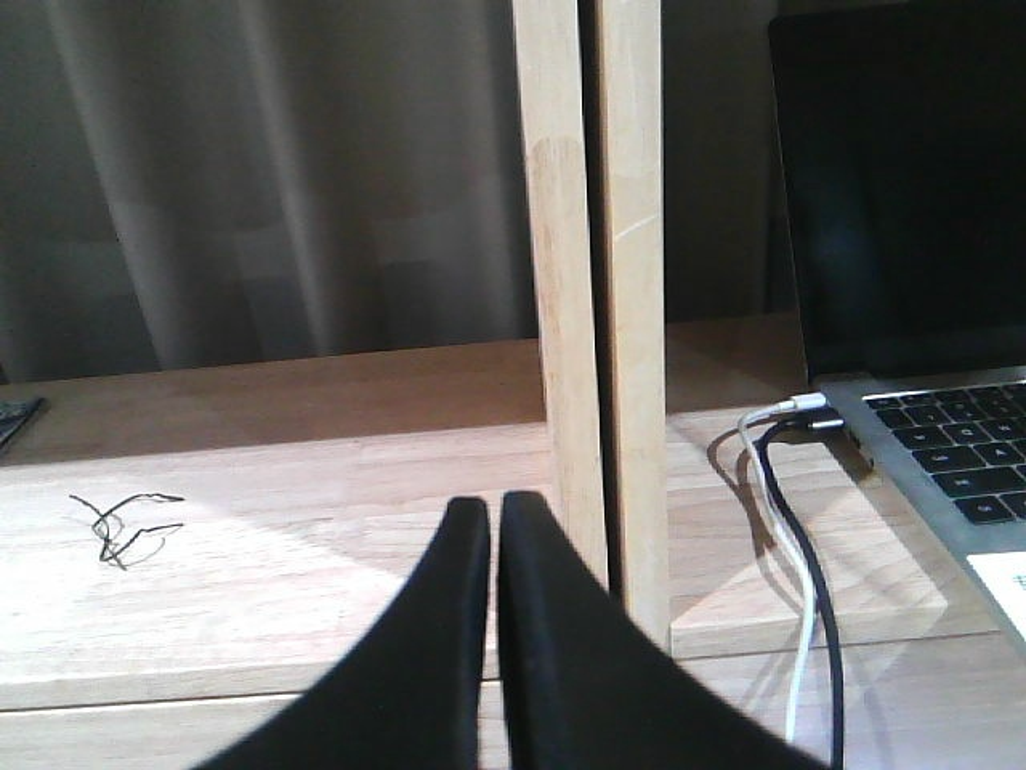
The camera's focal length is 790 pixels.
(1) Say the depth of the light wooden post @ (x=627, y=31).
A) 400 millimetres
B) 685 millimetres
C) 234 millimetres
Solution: C) 234 millimetres
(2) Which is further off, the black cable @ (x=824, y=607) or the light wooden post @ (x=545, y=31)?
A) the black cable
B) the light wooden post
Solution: A) the black cable
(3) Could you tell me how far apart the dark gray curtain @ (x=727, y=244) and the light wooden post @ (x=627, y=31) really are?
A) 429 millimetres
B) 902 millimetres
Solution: A) 429 millimetres
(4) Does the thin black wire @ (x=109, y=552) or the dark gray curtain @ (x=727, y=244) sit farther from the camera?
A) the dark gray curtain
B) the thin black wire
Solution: A) the dark gray curtain
